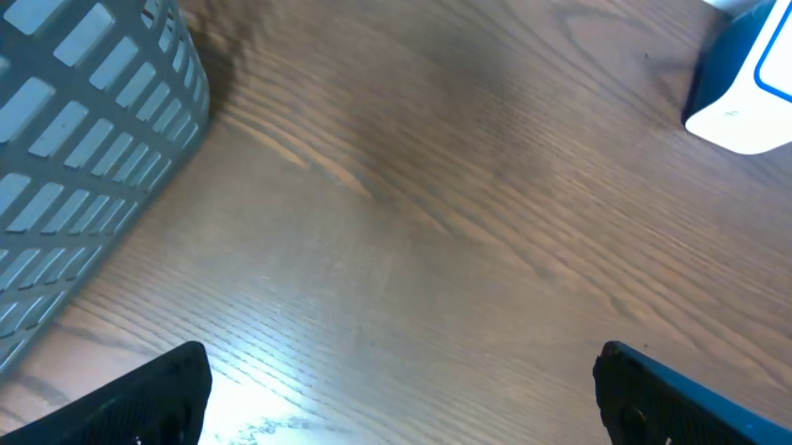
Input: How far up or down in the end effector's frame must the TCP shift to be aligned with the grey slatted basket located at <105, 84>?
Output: up by 0.051 metres
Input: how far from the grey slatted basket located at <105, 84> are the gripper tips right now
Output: 0.176 metres
